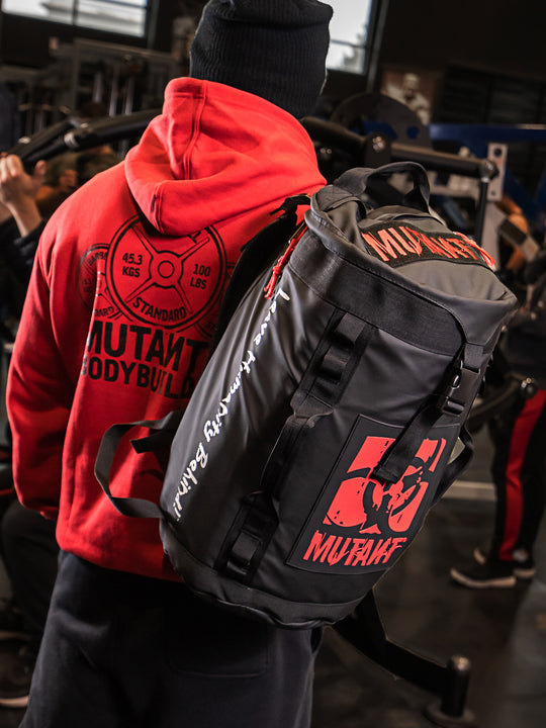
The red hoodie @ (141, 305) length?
0.74m
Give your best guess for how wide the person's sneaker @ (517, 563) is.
0.09m
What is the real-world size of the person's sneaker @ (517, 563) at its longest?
0.25m
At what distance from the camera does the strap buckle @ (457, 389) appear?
1.39m
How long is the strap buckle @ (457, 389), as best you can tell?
0.06m
